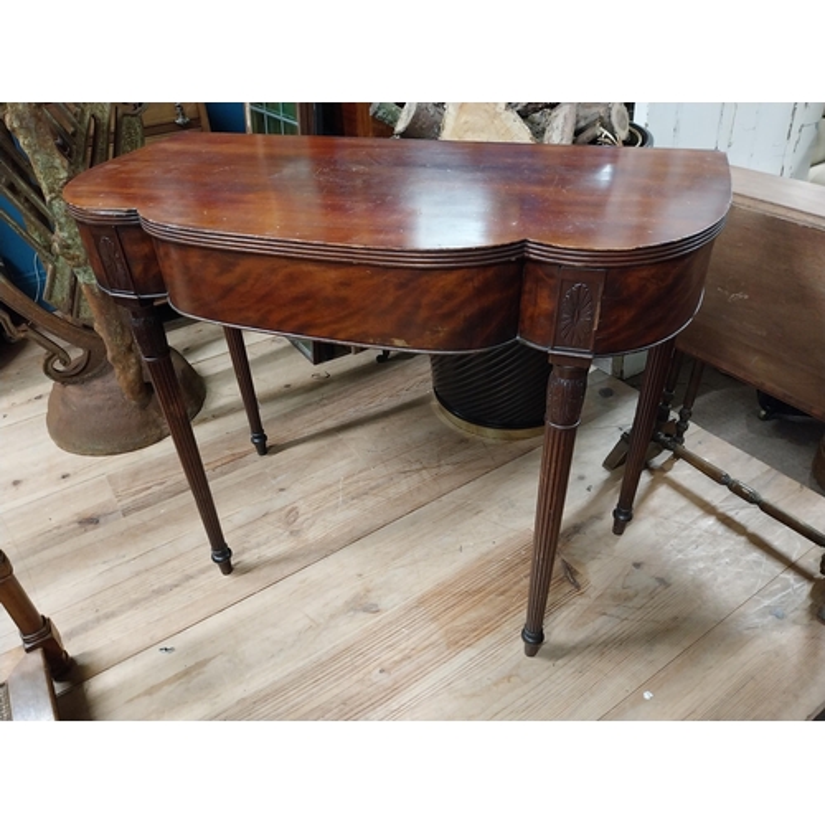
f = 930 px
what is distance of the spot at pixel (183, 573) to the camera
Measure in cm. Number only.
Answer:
219.5
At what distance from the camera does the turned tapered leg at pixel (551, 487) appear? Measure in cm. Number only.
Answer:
168.8
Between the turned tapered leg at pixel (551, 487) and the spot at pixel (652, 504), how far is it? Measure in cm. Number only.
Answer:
73.8
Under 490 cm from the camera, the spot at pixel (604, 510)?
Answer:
Yes
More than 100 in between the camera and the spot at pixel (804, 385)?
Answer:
No
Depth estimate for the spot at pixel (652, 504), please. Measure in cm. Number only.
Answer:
233.1
